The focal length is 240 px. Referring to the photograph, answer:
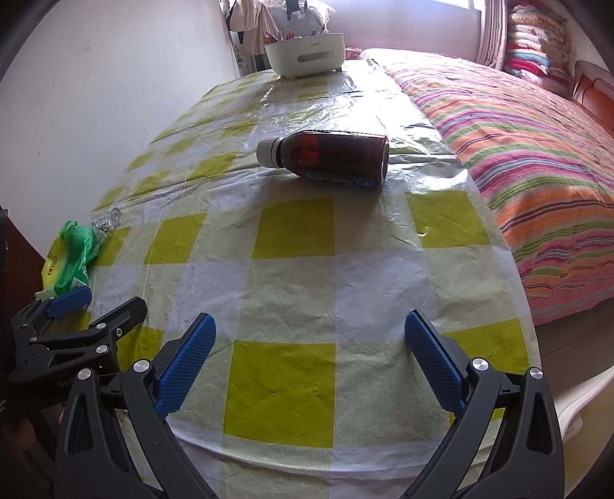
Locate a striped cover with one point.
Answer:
(518, 154)

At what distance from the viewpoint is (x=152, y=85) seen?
1.794 ft

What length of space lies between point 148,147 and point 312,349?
542mm

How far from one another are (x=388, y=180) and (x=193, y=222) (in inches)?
6.87

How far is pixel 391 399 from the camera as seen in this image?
0.09 metres

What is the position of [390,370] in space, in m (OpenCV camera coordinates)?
(0.040, 0.058, 0.100)

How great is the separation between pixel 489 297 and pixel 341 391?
10.1cm

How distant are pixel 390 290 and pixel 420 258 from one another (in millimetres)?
30

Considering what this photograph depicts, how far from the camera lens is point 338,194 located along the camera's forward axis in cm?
18.2

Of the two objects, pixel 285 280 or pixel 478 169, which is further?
pixel 478 169

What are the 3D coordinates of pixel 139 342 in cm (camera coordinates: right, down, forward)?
(-12.2, 6.6, 12.8)

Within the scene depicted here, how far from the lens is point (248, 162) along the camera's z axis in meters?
0.24

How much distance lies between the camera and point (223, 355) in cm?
11.8

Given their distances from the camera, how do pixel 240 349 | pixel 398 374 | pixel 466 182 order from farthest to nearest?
pixel 466 182 > pixel 240 349 > pixel 398 374

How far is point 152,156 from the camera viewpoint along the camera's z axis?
34.9cm

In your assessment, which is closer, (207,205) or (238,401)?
(238,401)

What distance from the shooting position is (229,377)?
0.11 meters

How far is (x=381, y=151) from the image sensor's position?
15.1 cm

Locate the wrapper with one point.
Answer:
(70, 261)
